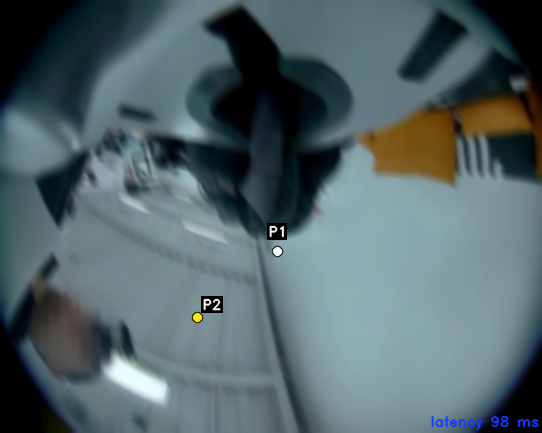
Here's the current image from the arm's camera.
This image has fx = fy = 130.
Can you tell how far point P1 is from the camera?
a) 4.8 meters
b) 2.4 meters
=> b
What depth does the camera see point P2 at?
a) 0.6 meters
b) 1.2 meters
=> b
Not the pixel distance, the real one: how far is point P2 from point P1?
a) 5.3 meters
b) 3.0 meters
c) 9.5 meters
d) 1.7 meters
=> d
